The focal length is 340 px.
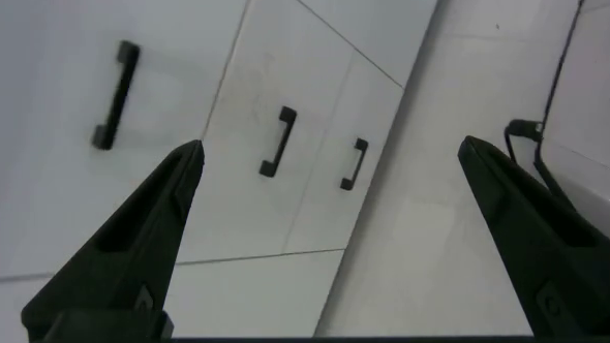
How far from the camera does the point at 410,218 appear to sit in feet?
2.409

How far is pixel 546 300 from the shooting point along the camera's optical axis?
83mm

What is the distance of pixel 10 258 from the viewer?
10.74 inches

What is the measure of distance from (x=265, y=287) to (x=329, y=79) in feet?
1.023

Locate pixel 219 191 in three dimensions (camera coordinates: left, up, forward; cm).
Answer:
(9.8, -2.3, 39.0)

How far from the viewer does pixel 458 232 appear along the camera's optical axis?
66.8 cm

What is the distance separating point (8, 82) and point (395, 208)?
68.5 centimetres

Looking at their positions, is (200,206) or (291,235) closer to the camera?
(200,206)

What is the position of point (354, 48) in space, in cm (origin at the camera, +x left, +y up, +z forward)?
(-7.0, 17.5, 47.8)

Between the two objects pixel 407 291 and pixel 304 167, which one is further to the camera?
pixel 407 291

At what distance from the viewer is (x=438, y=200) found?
27.74 inches

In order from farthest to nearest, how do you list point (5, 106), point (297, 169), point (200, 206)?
point (297, 169) > point (200, 206) > point (5, 106)

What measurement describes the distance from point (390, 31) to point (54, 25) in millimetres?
434

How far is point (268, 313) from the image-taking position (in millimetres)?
517

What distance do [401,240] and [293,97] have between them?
0.458 metres

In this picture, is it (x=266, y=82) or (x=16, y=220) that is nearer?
(x=16, y=220)

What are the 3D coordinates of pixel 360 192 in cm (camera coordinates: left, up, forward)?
(-9.8, -3.8, 59.7)

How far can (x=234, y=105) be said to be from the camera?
1.209ft

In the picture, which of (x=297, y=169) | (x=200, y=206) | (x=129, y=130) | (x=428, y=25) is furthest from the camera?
(x=428, y=25)

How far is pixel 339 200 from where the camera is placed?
55.9 cm

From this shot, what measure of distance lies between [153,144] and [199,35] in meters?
0.111

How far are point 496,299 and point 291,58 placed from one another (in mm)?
556

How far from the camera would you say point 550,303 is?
8.1 centimetres
